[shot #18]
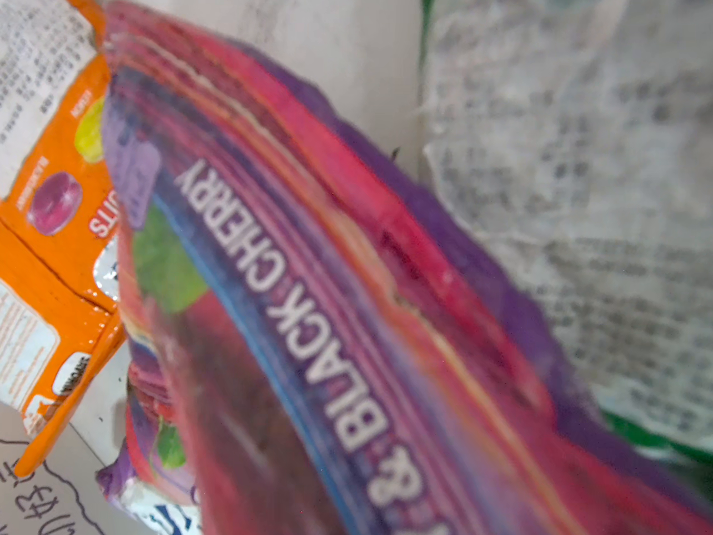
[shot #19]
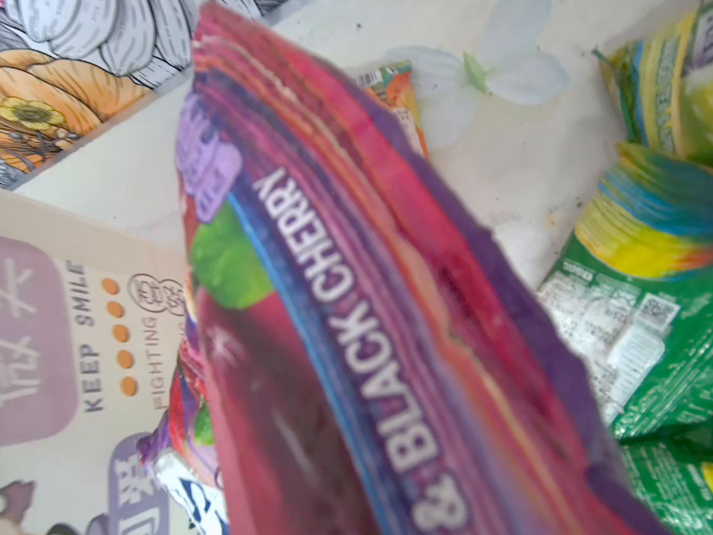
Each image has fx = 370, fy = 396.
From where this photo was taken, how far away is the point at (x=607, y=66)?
23.4 centimeters
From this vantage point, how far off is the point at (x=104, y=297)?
15.2 centimeters
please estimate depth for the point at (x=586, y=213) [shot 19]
20.4 centimeters
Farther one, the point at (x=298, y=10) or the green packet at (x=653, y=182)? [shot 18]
the point at (x=298, y=10)
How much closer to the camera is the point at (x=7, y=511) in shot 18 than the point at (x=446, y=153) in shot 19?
15.6 centimeters
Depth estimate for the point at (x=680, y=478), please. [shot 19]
16.0 centimeters
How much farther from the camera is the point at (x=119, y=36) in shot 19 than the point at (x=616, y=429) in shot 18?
28.3 centimeters
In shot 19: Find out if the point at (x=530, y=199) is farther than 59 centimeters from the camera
no
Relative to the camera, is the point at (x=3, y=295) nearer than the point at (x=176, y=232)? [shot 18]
no
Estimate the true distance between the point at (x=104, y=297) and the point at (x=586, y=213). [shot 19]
23.2 centimeters
